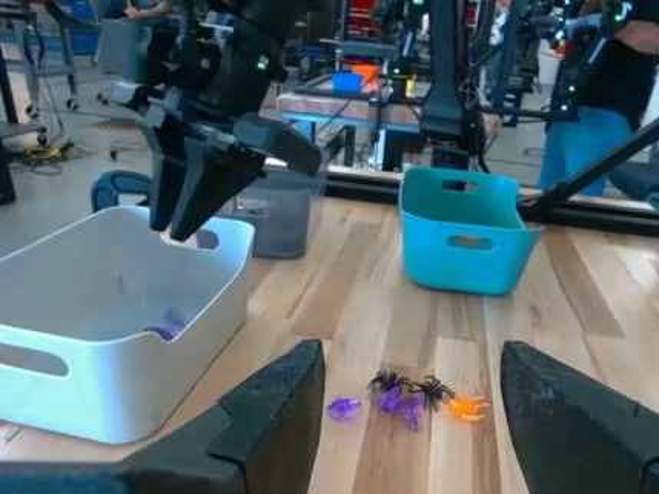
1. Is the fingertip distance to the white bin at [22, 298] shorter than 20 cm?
no
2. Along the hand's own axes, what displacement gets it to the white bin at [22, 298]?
left 0.257 m / down 0.074 m / forward 0.223 m
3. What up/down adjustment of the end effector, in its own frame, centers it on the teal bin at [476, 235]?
down 0.064 m
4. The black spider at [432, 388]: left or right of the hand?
right
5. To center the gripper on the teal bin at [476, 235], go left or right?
right
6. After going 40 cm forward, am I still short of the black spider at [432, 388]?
no
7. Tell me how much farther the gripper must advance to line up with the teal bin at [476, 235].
0.359 m
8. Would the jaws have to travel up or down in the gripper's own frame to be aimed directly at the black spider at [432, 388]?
down
